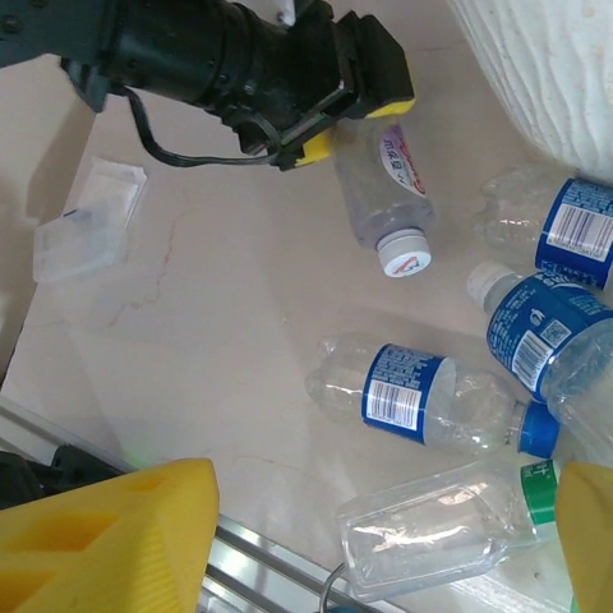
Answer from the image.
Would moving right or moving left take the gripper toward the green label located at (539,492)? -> Right.
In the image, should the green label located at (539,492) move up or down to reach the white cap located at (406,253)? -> Up.
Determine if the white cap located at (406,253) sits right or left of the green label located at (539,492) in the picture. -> Left.
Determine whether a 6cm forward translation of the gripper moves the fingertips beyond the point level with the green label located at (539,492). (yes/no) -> No.
